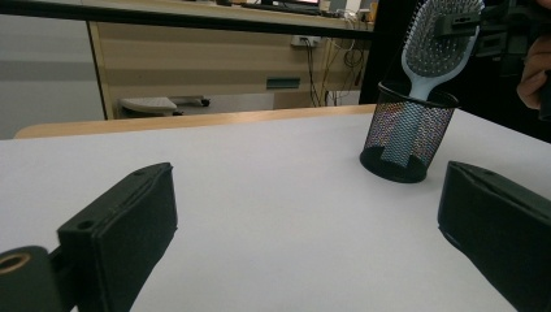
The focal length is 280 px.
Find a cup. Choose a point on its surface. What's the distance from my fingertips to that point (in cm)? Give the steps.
Where the fingertips would meet: at (301, 172), depth ≈ 11.2 cm
Cup: at (406, 133), depth ≈ 30.1 cm
Ahead = object depth - fingertip depth = 30.1 - 11.2 = 18.9 cm
Right of the fingertips ≈ 13.0 cm
Down from the fingertips ≈ -3.1 cm
Straight-line distance = √(ahead² + right² + down²) = √(18.9² + 13.0² + (-3.1)²) = 23.1 cm
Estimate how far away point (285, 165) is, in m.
0.325
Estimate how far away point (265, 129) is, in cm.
41.2
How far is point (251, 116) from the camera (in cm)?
49.8
